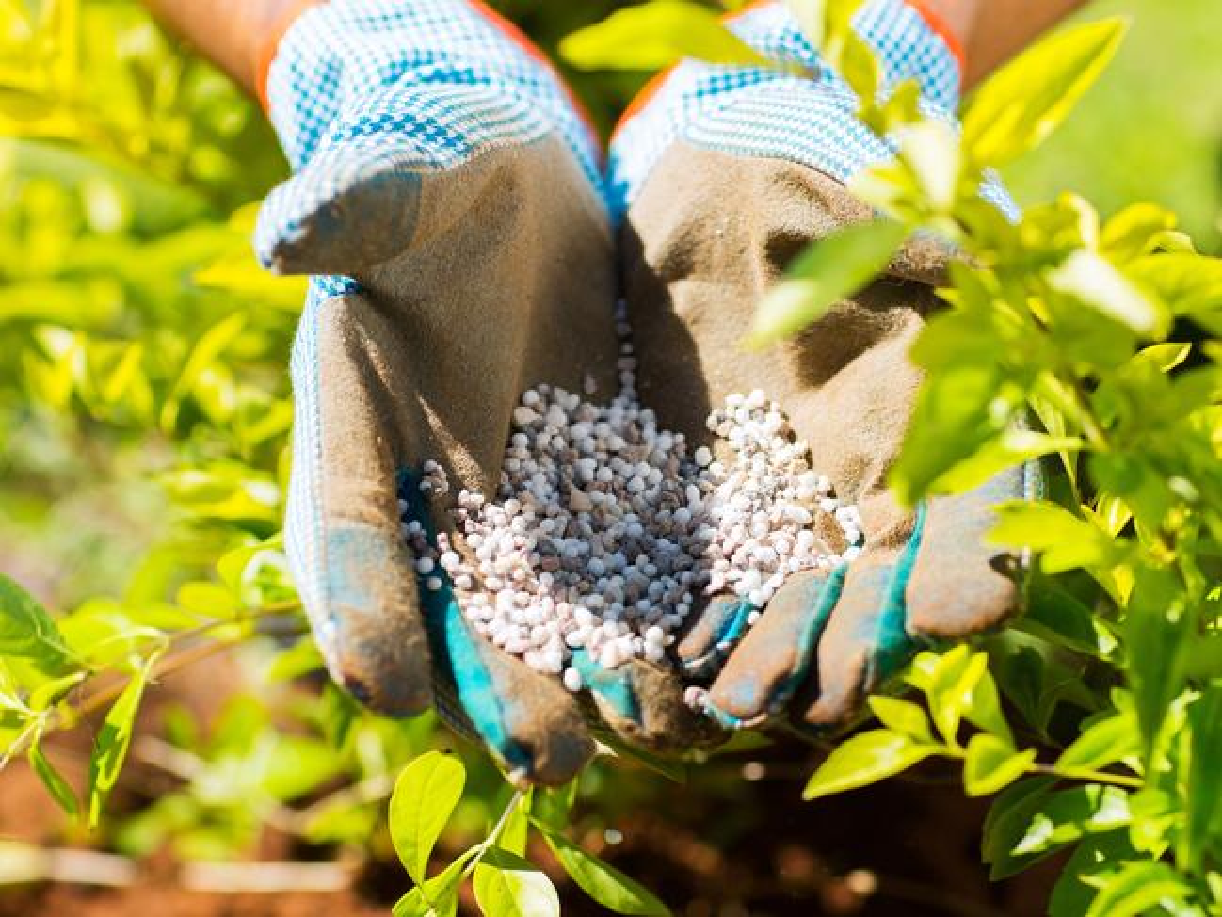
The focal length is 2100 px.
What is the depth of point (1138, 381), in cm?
47.3
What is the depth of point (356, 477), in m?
0.559
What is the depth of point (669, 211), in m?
0.682
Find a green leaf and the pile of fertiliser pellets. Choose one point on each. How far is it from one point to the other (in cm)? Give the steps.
Green leaf: pixel (1155, 648), depth ≈ 48.3 cm
Pile of fertiliser pellets: pixel (626, 526), depth ≈ 62.7 cm
Gap in the image plane ≈ 12.3 cm
Depth gap = 62.7 − 48.3 = 14.4 cm
Distance = √(gap in the image plane² + depth gap²) = √(12.3² + 14.4²) = 18.9 cm
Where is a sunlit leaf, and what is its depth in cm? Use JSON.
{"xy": [113, 744], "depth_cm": 58.7}
